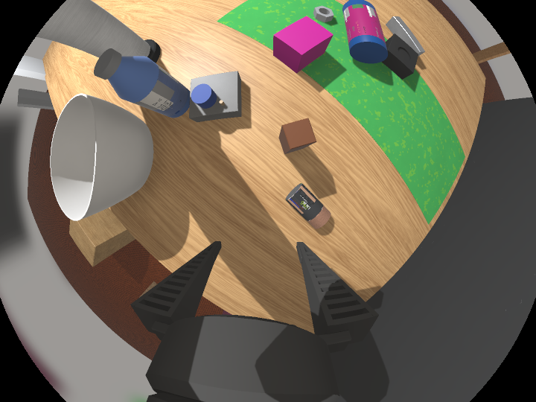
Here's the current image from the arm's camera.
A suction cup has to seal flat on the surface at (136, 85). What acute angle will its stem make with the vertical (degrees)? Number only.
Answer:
65
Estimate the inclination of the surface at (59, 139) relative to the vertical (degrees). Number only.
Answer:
1
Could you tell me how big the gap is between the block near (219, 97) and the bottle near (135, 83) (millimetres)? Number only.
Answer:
10
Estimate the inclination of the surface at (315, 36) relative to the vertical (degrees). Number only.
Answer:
90
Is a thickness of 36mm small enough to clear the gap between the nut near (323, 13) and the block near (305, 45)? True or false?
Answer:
True.
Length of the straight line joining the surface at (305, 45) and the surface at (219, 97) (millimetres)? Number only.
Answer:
135
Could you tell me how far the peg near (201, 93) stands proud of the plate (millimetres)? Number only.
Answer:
23
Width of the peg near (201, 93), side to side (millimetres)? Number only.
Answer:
28
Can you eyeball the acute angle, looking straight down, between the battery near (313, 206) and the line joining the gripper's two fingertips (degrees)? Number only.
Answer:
44
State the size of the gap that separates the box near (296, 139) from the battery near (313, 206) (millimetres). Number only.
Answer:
45
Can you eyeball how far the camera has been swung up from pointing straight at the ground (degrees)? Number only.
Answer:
12
